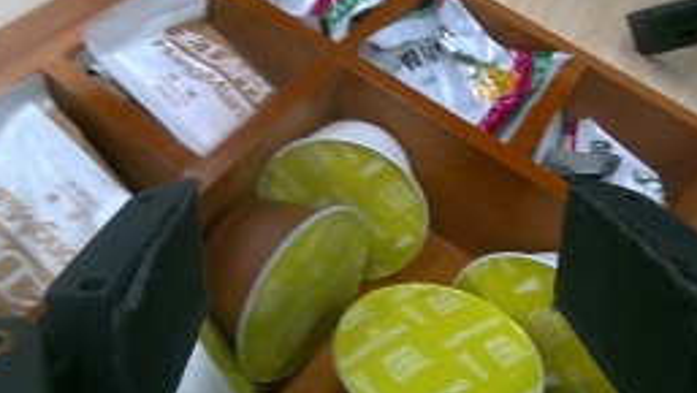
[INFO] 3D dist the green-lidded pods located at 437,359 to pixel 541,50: 4.9 in
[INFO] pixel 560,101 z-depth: 7.8 in
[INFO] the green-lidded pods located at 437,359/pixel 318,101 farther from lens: pixel 318,101
